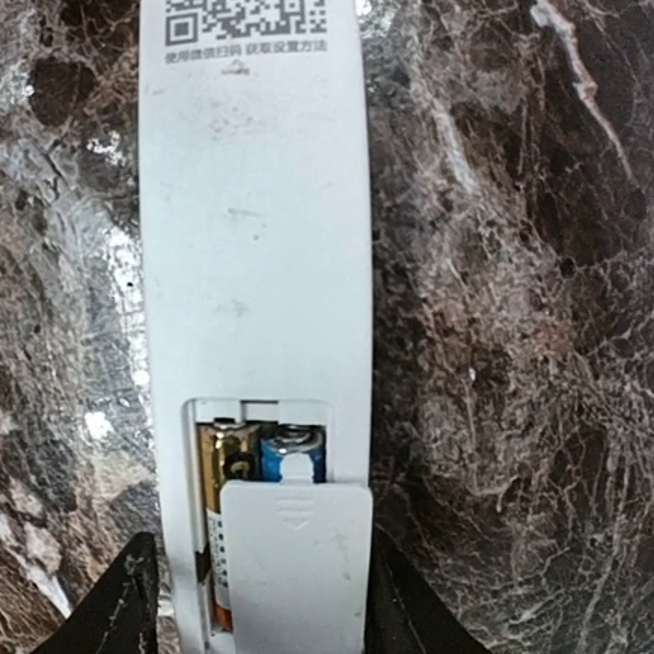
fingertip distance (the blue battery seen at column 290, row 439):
3.3 cm
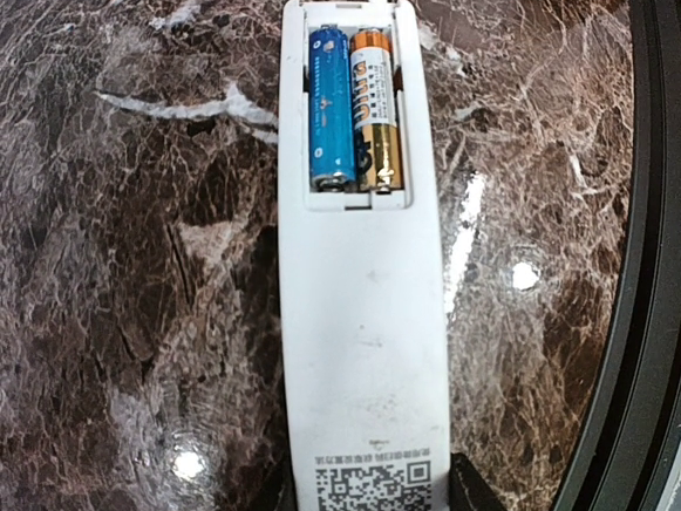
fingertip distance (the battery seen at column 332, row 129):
8.4 cm
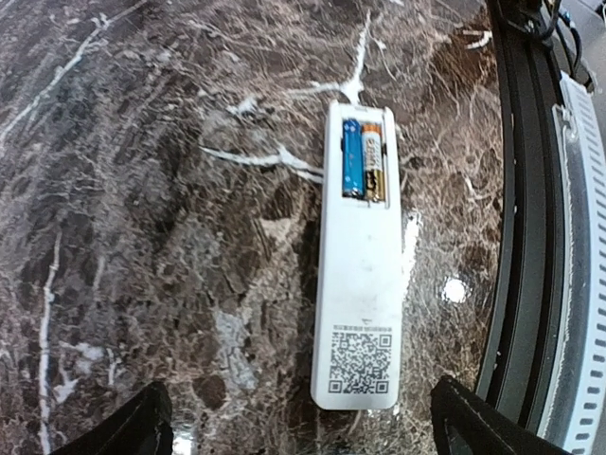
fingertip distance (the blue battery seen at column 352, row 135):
12.3 cm
